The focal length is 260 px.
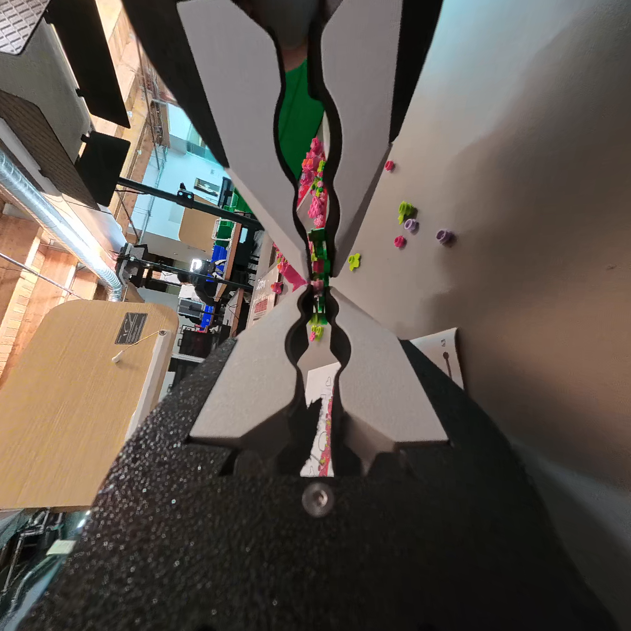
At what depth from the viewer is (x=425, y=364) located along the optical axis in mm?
85

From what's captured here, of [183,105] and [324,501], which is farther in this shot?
[183,105]

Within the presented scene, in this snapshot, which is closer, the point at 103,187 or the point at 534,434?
the point at 534,434

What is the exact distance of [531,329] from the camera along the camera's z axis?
0.10 m

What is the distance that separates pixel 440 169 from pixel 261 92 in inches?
4.67

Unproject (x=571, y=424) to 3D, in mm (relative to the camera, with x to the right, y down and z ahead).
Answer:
(80, 34, 83)

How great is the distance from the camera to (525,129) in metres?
0.12

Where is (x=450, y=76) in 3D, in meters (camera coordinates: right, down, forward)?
(0.086, -0.153, 0.169)

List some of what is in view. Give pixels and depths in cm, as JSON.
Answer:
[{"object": "pink flower assembly", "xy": [315, 201], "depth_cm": 30.4}, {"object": "grey table", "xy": [512, 239], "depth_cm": 11.2}, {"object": "open instruction booklet", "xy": [440, 344], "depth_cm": 13.2}]

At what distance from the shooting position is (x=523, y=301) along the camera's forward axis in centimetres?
10.3

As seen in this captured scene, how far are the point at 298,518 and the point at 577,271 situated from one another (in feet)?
0.37

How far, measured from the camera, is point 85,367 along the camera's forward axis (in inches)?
18.37

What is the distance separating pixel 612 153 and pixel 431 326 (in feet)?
0.29

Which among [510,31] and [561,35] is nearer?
[561,35]

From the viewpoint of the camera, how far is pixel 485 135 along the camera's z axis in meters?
0.14

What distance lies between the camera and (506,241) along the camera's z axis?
0.11 m

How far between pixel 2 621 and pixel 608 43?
26.363 feet

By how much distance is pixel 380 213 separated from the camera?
21.0cm
